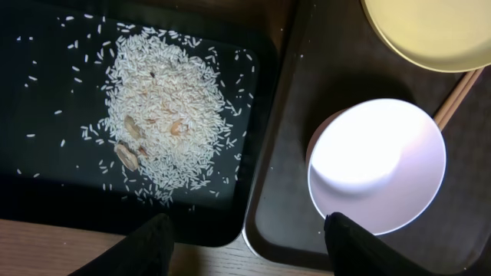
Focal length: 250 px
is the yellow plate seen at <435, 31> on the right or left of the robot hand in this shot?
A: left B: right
B
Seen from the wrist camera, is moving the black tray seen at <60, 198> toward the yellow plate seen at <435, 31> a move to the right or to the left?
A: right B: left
A
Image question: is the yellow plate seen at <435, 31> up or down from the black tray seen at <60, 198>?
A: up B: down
A
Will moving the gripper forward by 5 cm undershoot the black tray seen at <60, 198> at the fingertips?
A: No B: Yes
B
